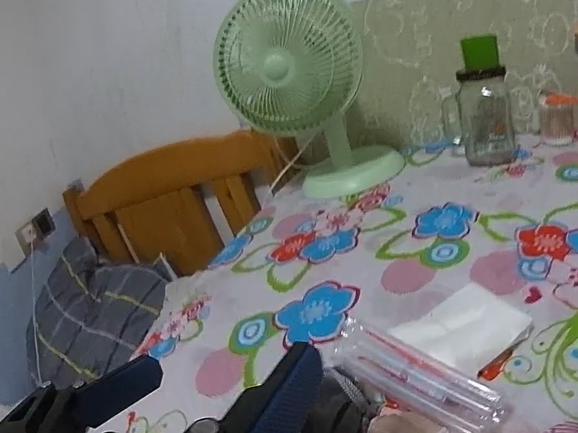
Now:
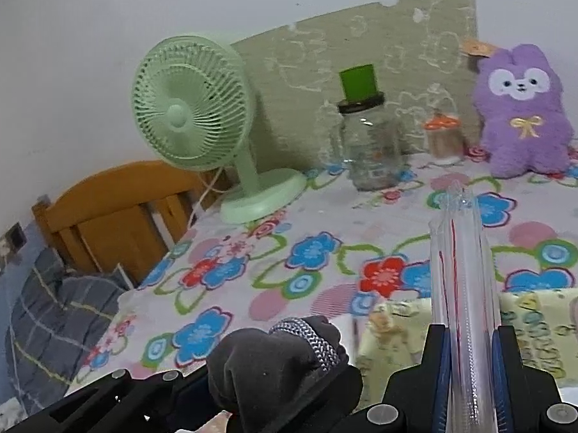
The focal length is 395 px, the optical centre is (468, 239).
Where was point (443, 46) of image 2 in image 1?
[551, 28]
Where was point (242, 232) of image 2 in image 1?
[338, 206]
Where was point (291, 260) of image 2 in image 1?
[419, 231]
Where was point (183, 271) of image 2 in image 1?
[269, 246]
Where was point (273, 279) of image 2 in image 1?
[402, 249]
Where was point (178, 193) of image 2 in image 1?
[241, 173]
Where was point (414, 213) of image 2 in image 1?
[549, 186]
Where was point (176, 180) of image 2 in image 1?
[240, 158]
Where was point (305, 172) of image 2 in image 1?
[398, 150]
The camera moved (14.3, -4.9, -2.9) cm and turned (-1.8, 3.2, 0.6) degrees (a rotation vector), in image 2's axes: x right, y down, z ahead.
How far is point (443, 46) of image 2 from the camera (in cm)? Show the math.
In image 1: (551, 28)
Lens distortion: too large to triangulate
Estimated depth: about 60.0 cm
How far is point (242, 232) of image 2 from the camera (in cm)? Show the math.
In image 1: (338, 206)
Lens distortion: too large to triangulate
Estimated depth: about 54.2 cm
